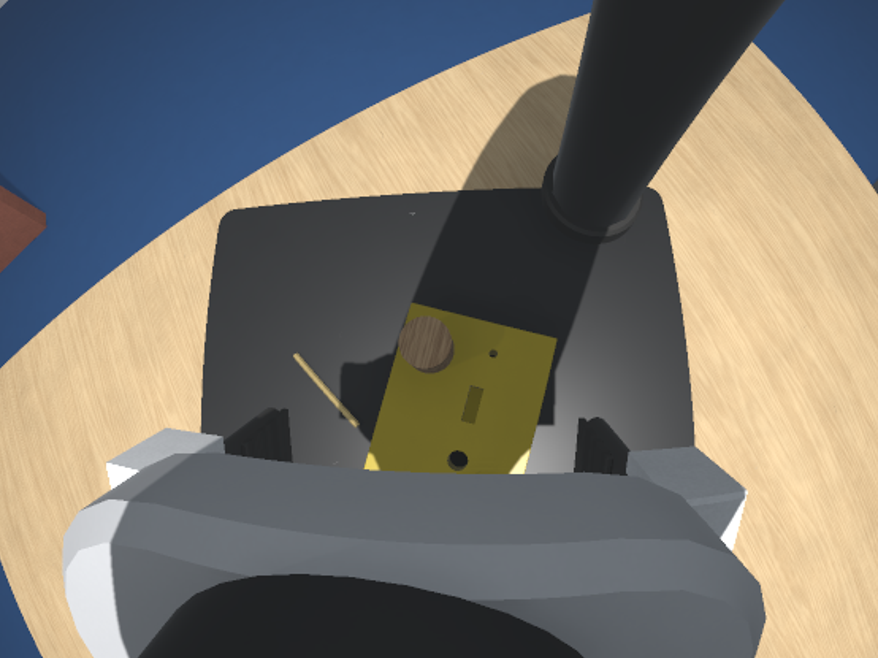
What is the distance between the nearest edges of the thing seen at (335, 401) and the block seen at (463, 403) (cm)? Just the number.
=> 2
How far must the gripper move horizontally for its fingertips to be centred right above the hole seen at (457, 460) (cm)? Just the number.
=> 2
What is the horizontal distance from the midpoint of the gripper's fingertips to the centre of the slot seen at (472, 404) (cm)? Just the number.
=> 2
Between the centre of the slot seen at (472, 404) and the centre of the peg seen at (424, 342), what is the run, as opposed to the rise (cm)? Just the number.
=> 5
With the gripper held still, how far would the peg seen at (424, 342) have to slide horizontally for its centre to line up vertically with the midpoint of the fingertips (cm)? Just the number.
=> 7
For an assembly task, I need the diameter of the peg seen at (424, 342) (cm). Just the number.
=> 4
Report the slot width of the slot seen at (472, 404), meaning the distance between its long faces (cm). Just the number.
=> 1
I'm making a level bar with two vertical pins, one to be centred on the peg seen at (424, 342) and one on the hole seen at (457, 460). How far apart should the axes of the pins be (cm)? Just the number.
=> 8
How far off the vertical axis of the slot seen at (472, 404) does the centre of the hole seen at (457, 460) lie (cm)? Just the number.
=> 4
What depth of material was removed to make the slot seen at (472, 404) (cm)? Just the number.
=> 1
